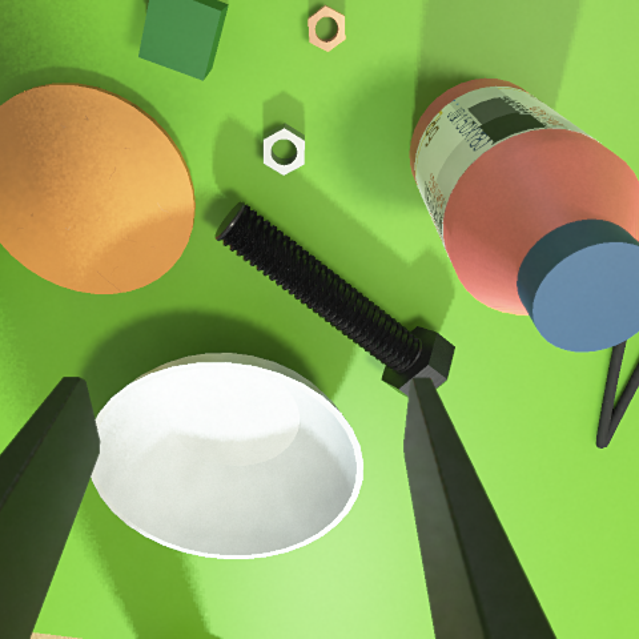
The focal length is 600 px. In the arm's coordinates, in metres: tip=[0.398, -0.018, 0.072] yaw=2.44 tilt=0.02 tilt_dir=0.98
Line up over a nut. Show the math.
Nut: pixel (284, 163)
Going straight down, the gripper lands at: (282, 137)
Error right in the picture ≈ 0.001 m
Error up in the picture ≈ -0.009 m
Picture right, in the arm's axes = (cos(yaw), sin(yaw)) = (cos(2.44), sin(2.44)) = (-0.764, 0.645)
Picture up, in the arm's axes = (-sin(yaw), cos(yaw)) = (-0.645, -0.764)
Move = error right · picture right + error up · picture up = 0.001 · (-0.764, 0.645) + (-0.009) · (-0.645, -0.764) = (0.005, 0.008) m
Goal = tip + move = (0.398, -0.018) + (0.005, 0.008) = (0.403, -0.010) m
Distance to move = √(0.005² + 0.008²) = 0.009 m
Lined up to begin with (within 0.02 m)? 0.009 < 0.02, so yes
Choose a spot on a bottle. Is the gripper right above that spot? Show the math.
Bottle: pixel (537, 214)
Going straight down, the gripper lands at: (282, 137)
Error right in the picture ≈ 0.067 m
Error up in the picture ≈ 0.009 m, after correcting for the viewing angle (in raw pixels, the point is below the landing spot)
Picture right, in the arm's axes = (cos(yaw), sin(yaw)) = (cos(2.44), sin(2.44)) = (-0.764, 0.645)
Picture up, in the arm's axes = (-sin(yaw), cos(yaw)) = (-0.645, -0.764)
Move = error right · picture right + error up · picture up = 0.067 · (-0.764, 0.645) + 0.009 · (-0.645, -0.764) = (-0.057, 0.036) m
Goal = tip + move = (0.398, -0.018) + (-0.057, 0.036) = (0.341, 0.018) m
Distance to move = √((-0.057)² + 0.036²) = 0.067 m
Lined up (within 0.02 m)? 0.067 ≥ 0.02, so no
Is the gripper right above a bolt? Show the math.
Bolt: pixel (338, 301)
Going straight down, the gripper lands at: (282, 137)
Error right in the picture ≈ 0.023 m
Error up in the picture ≈ -0.062 m
Picture right, in the arm's axes = (cos(yaw), sin(yaw)) = (cos(2.44), sin(2.44)) = (-0.764, 0.645)
Picture up, in the arm's axes = (-sin(yaw), cos(yaw)) = (-0.645, -0.764)
Move = error right · picture right + error up · picture up = 0.023 · (-0.764, 0.645) + (-0.062) · (-0.645, -0.764) = (0.022, 0.062) m
Goal = tip + move = (0.398, -0.018) + (0.022, 0.062) = (0.420, 0.044) m
Distance to move = √(0.022² + 0.062²) = 0.066 m
Lined up (within 0.02 m)? 0.066 ≥ 0.02, so no
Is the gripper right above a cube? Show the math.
Cube: pixel (183, 35)
Going straight down, the gripper lands at: (282, 137)
Error right in the picture ≈ -0.032 m
Error up in the picture ≈ 0.041 m
Picture right, in the arm's axes = (cos(yaw), sin(yaw)) = (cos(2.44), sin(2.44)) = (-0.764, 0.645)
Picture up, in the arm's axes = (-sin(yaw), cos(yaw)) = (-0.645, -0.764)
Move = error right · picture right + error up · picture up = -0.032 · (-0.764, 0.645) + 0.041 · (-0.645, -0.764) = (-0.002, -0.052) m
Goal = tip + move = (0.398, -0.018) + (-0.002, -0.052) = (0.396, -0.070) m
Distance to move = √((-0.002)² + (-0.052)²) = 0.052 m
Lined up (within 0.02 m)? 0.052 ≥ 0.02, so no
